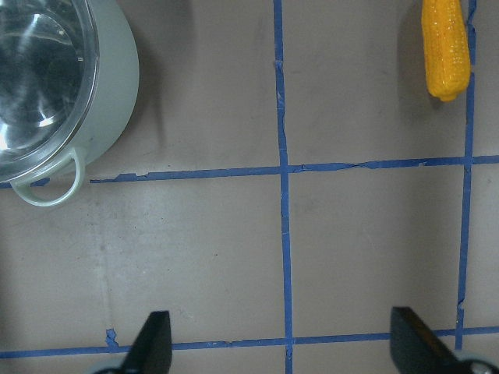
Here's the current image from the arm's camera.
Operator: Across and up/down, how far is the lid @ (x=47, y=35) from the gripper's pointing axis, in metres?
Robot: left by 0.231, up by 0.199
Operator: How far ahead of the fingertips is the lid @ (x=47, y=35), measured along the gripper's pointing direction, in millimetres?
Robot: 244
